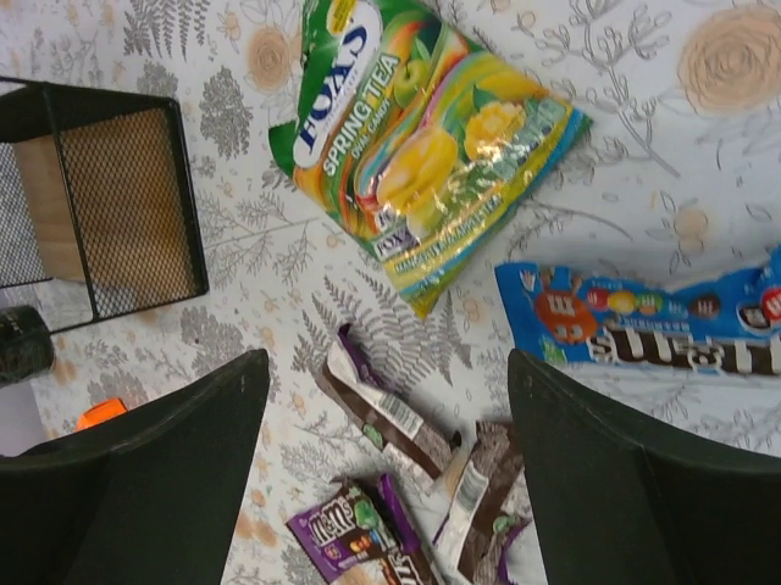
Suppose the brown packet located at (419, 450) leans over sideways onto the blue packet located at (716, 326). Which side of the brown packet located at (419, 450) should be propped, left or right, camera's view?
right
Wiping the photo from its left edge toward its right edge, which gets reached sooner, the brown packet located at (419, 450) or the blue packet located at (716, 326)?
the brown packet
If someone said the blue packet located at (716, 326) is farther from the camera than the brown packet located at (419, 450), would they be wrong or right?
wrong
